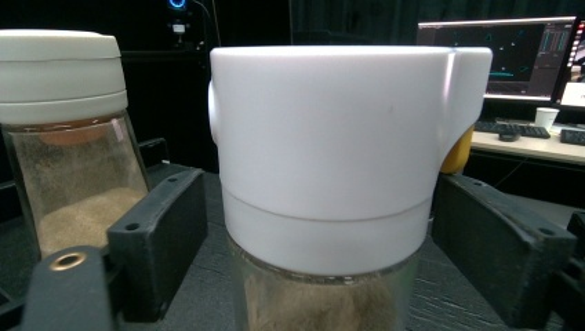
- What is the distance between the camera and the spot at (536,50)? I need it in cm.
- Somewhere near 179 cm.
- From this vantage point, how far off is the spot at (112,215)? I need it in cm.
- About 15 cm from the camera.
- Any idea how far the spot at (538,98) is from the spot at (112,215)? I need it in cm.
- approx 238 cm
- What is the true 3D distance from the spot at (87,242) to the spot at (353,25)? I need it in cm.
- Straight line: 284 cm.
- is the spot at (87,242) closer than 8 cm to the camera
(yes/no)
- no
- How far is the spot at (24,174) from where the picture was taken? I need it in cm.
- About 13 cm.
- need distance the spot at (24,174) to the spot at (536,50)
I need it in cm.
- I get 240 cm.
